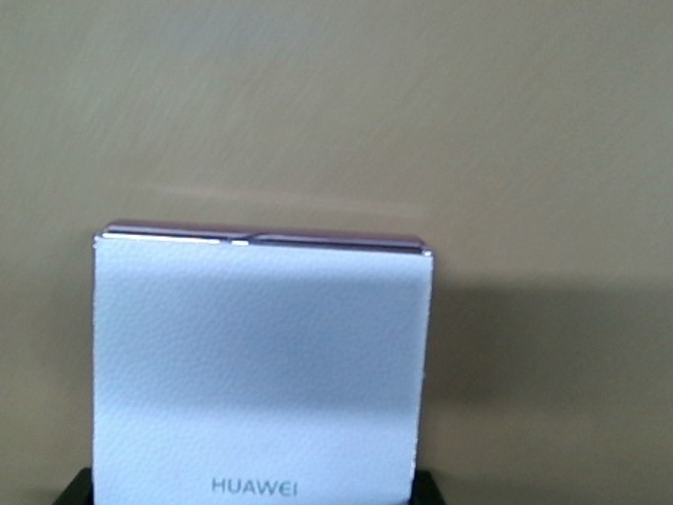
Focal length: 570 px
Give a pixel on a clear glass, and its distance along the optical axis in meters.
This photo doesn't show any clear glass.
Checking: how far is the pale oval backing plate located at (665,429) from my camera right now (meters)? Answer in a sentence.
I can't answer that: there isn't a pale oval backing plate in the photo.
